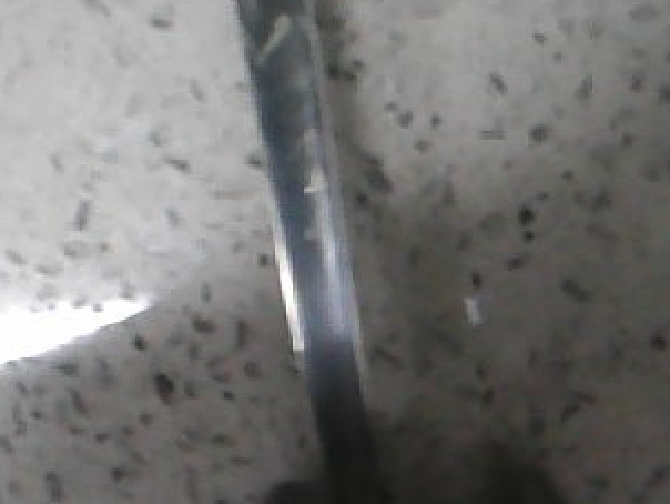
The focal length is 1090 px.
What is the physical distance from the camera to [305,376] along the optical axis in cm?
12.1

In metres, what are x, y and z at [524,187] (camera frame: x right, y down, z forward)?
(0.021, -0.007, 0.117)

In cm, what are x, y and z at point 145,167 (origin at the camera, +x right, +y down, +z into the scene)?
(-2.0, -0.9, 11.7)

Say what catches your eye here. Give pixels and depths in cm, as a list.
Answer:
- spoon (293,180): 11.6 cm

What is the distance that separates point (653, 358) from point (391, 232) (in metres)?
0.03

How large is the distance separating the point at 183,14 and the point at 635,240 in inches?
2.13

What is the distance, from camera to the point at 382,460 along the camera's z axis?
122 millimetres

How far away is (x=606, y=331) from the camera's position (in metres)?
0.12

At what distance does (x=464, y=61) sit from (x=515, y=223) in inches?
0.72

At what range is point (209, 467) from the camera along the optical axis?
0.404 ft

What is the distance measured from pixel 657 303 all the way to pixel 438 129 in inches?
1.23

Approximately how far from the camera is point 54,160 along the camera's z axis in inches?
4.61

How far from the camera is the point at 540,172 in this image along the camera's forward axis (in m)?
0.12

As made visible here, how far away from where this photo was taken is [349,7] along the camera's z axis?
0.373 feet

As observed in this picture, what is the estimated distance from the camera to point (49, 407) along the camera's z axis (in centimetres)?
12.2
